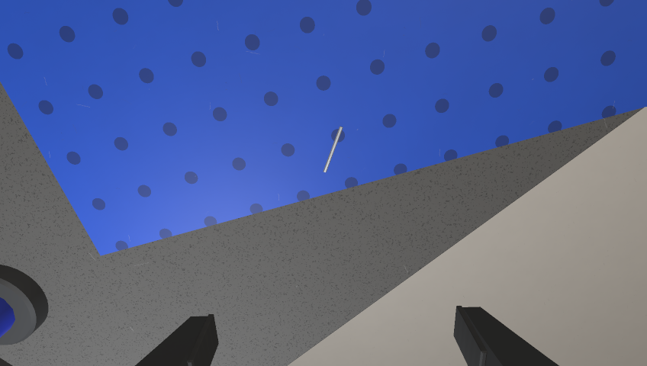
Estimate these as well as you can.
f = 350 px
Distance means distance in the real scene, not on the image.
Measured point to point, the point at <403, 8> and the point at <353, 104> are 87 millimetres apart.
Measured point to point, the point at <574, 13> and the point at <112, 269> are 495 millimetres apart.
Measured point to point, the point at <288, 17> and the point at <156, 304> are 325 millimetres apart.
Between the point at <353, 104> and the point at <112, 269>, the nearer to the camera turns out to be the point at <353, 104>.
Of the point at <120, 253> and the point at <288, 17>, the one in front from the camera's view is the point at <288, 17>.
Measured from the camera, the point at <574, 13> is 290 millimetres away.
